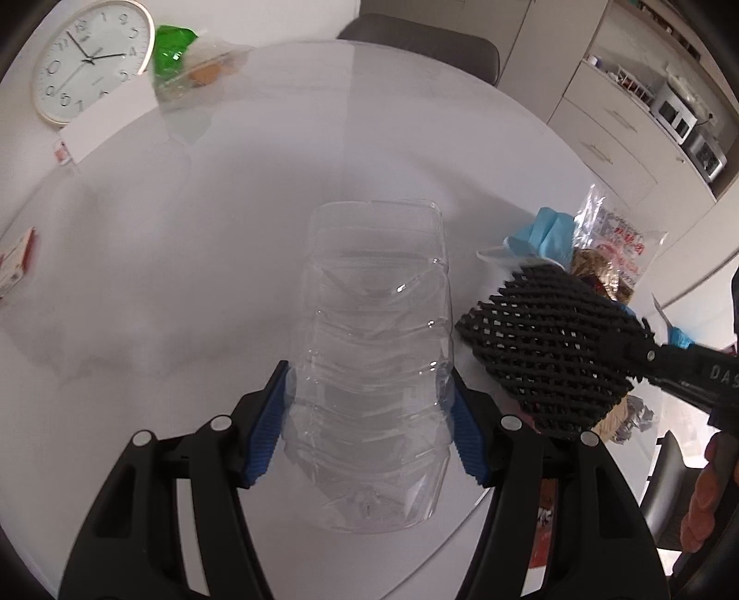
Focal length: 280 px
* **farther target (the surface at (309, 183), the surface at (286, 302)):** surface at (309, 183)
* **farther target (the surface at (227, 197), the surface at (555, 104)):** surface at (555, 104)
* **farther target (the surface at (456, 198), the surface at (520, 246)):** surface at (456, 198)
